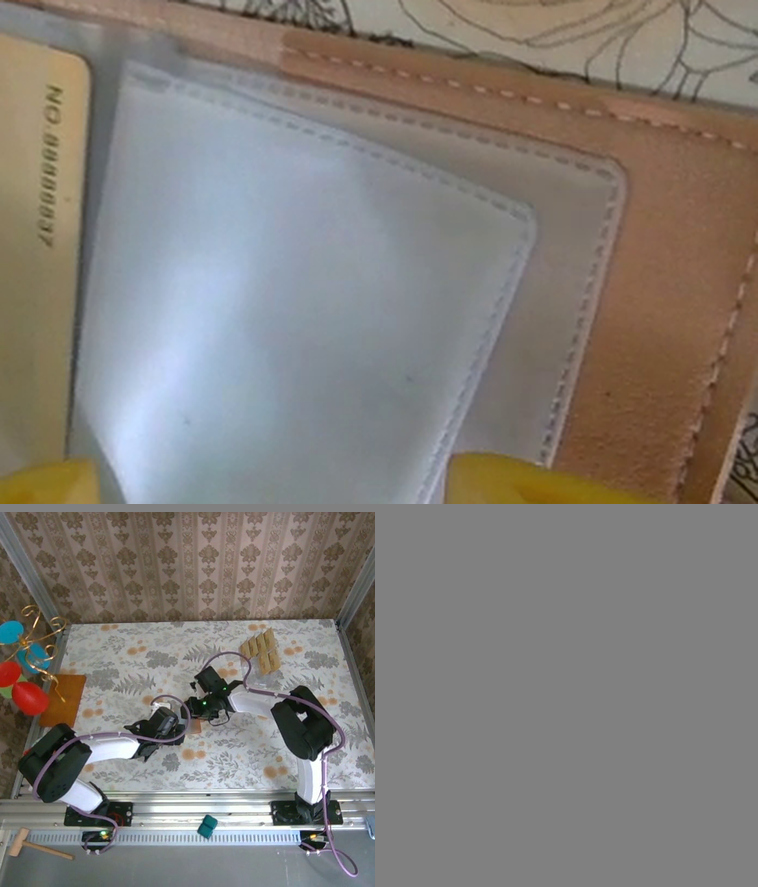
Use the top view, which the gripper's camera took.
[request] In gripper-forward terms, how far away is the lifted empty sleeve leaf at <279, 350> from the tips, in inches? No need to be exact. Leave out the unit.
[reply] 1
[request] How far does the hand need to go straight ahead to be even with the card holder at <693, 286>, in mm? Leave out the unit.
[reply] 6
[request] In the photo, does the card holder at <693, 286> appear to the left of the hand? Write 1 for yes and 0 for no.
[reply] 0
